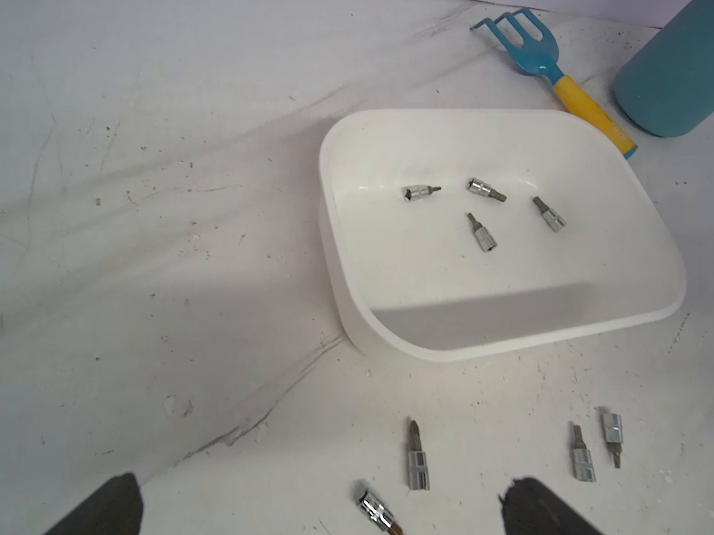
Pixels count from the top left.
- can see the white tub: yes
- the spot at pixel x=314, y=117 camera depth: 339 millimetres
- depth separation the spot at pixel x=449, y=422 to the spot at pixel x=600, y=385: 45 millimetres
